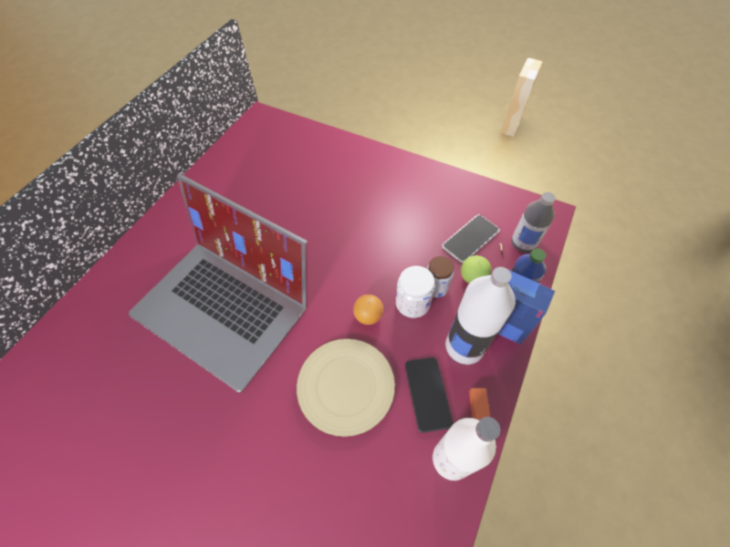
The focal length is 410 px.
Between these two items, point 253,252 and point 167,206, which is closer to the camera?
point 253,252

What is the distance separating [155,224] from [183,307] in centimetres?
29.9

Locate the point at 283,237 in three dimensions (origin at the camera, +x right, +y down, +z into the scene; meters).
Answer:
(-0.168, -0.074, 0.849)

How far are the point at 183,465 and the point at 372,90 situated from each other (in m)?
2.312

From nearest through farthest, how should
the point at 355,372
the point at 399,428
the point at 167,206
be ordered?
the point at 399,428
the point at 355,372
the point at 167,206

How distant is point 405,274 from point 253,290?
1.239 feet

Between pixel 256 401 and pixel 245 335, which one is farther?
pixel 245 335

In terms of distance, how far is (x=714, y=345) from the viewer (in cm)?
164.8

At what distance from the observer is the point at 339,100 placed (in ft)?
8.149

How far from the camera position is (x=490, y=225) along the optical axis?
1.109m

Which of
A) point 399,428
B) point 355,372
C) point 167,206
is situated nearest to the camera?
point 399,428

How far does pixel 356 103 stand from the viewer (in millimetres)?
2468

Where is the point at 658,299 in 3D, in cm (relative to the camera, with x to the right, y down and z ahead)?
(124.9, 11.1, 175.9)

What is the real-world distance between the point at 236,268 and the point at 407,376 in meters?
0.500

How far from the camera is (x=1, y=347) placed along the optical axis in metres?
0.930

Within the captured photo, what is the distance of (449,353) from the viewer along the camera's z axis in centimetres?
92.7

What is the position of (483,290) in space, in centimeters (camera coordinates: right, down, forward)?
(20.2, 2.9, 70.7)

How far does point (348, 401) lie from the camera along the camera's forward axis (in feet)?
2.872

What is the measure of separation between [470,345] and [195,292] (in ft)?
2.157

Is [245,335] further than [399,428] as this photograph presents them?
Yes

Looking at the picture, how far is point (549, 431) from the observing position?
1488mm

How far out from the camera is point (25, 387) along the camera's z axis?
905 millimetres

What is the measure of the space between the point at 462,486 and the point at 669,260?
1.662m
